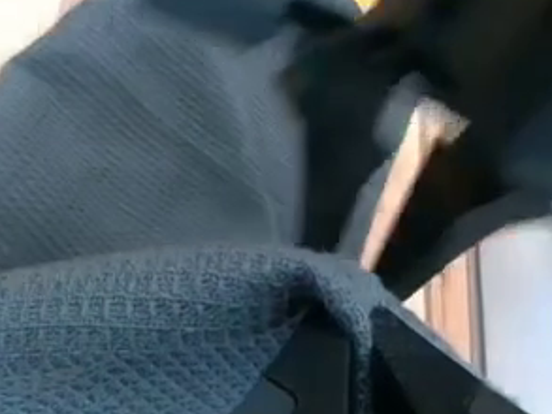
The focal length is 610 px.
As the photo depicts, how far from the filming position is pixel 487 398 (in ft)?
0.226

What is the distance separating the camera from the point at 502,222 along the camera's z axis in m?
0.179

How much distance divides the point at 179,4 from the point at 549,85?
0.276 ft

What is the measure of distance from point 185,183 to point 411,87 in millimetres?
112

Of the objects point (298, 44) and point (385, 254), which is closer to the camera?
point (298, 44)

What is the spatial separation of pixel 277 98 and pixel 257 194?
4.7 centimetres

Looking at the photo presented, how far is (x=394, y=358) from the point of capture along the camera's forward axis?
0.081 meters

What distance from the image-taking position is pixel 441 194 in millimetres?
194

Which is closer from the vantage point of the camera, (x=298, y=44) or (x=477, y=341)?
(x=298, y=44)

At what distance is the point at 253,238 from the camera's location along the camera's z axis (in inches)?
9.94

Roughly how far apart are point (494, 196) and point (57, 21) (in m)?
0.182

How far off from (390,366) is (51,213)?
16.4 centimetres

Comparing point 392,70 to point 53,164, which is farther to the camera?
point 53,164

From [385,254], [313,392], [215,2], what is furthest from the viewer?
[385,254]

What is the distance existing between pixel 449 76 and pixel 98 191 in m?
0.134

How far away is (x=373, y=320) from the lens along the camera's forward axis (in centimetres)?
9.4

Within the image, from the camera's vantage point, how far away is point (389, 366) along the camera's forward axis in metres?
0.079

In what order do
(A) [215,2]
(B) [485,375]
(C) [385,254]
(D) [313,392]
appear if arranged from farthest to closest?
(B) [485,375] → (C) [385,254] → (A) [215,2] → (D) [313,392]

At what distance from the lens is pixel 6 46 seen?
0.767 ft

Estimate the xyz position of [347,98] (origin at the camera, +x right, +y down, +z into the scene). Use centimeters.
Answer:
(1.9, -2.9, 16.2)

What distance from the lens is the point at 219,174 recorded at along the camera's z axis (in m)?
0.254

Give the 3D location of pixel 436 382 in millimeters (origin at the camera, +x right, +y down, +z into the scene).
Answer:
(19, 21, 73)

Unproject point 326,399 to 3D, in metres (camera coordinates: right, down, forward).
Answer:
(0.006, 0.022, 0.068)
